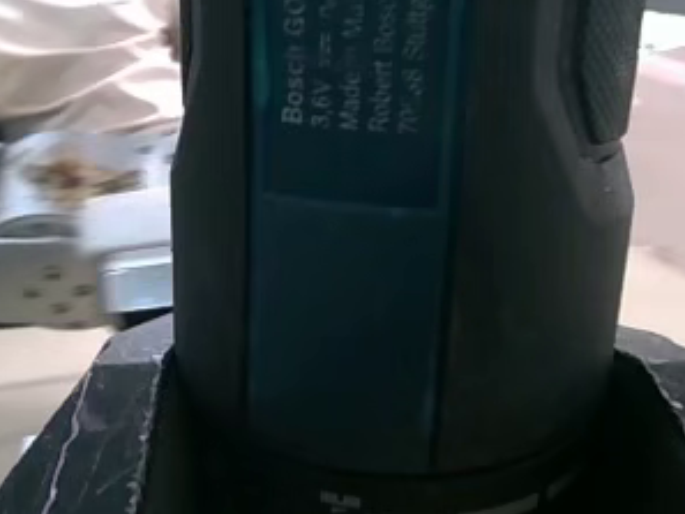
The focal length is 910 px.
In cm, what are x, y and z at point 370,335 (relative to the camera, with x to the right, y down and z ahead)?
(0.2, 0.6, 6.7)

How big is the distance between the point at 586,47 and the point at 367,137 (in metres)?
0.016

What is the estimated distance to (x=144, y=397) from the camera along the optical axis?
0.237 feet

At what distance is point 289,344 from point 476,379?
1.4 cm

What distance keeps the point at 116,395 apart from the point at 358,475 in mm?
20

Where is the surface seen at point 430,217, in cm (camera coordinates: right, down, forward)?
(0.6, -0.3, 6.3)

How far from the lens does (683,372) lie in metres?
0.076

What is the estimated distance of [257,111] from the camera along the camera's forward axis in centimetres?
6.4

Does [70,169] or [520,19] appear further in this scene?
[70,169]

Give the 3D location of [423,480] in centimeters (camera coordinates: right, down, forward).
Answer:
(0.6, 1.7, 7.0)

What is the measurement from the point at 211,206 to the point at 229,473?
2.4 cm

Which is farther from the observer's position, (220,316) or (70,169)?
(70,169)

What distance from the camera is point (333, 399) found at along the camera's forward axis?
0.226 ft

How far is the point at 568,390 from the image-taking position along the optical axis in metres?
0.072

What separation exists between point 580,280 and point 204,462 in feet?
0.116

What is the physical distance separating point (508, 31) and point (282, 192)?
0.019 metres

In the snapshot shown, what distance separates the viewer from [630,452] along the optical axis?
7.7 centimetres

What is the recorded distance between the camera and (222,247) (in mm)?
69

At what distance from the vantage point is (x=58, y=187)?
0.949ft

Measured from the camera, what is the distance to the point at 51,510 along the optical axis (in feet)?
0.204
